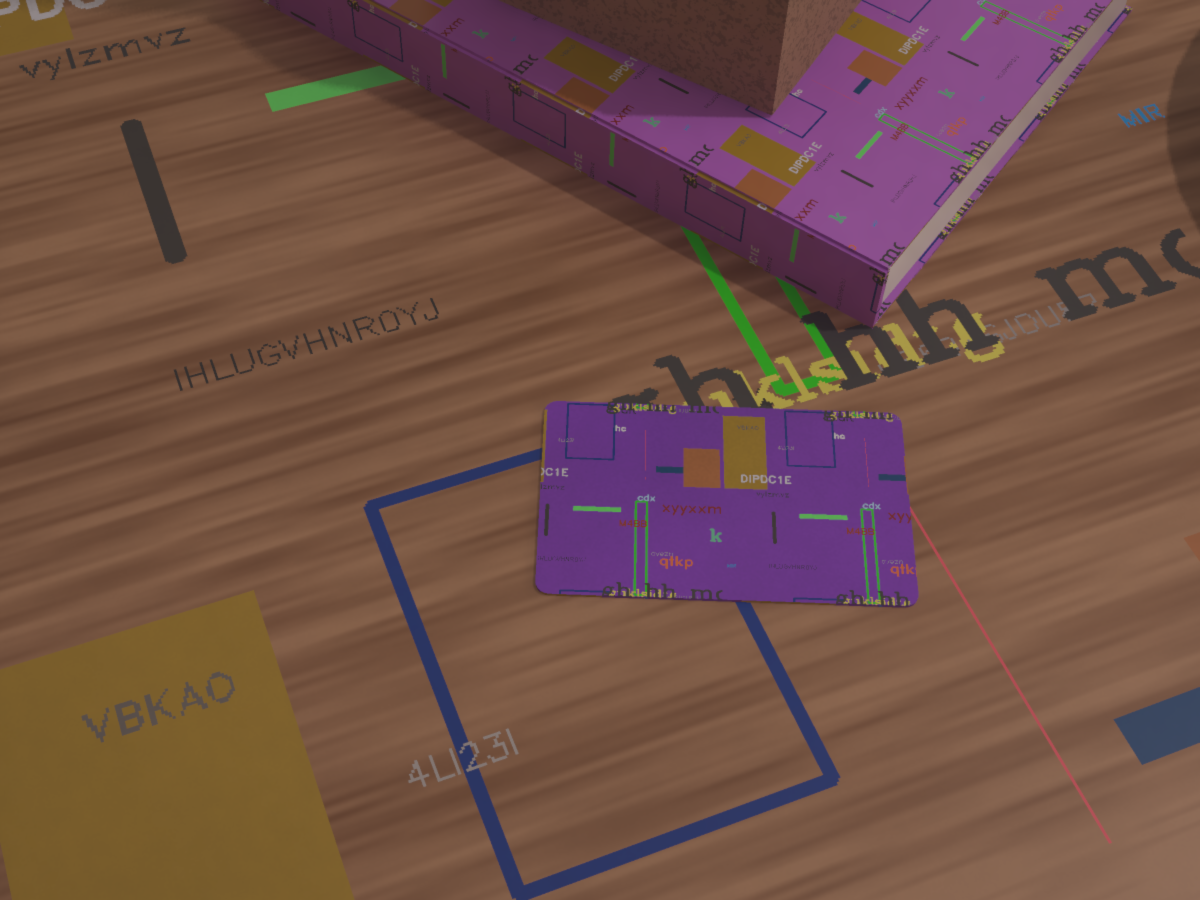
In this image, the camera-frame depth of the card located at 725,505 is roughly 39.7 centimeters.
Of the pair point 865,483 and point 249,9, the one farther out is point 249,9.
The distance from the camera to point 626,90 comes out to 44.7 centimeters.
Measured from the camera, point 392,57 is 47.6 centimeters away.
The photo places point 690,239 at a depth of 44.6 centimeters.
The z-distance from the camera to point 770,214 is 42.4 centimeters.
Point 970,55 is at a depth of 45.8 centimeters.
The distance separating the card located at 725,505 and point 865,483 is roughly 3.4 centimeters.
